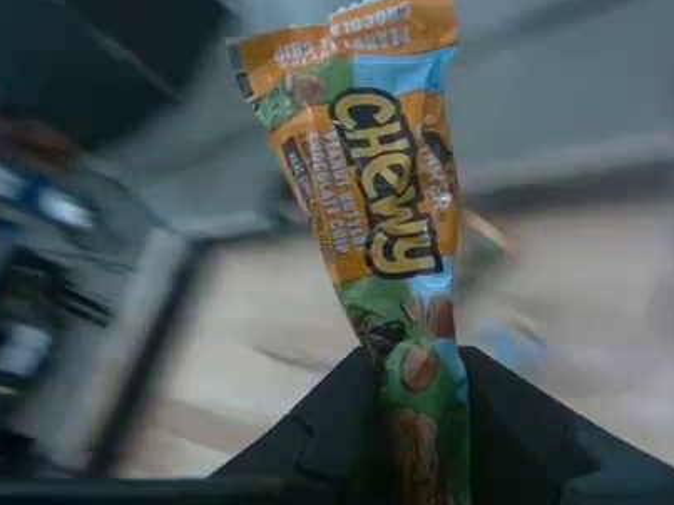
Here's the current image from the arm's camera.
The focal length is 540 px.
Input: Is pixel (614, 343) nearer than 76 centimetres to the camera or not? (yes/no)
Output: Yes.
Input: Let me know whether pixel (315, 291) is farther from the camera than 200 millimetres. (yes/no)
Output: Yes.
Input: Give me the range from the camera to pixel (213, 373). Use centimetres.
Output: 59.9 centimetres.
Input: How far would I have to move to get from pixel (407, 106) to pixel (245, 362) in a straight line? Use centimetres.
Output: 50.7 centimetres.
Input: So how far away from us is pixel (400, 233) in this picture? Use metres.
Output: 0.090 metres.
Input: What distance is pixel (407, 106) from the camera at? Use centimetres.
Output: 9.2 centimetres.
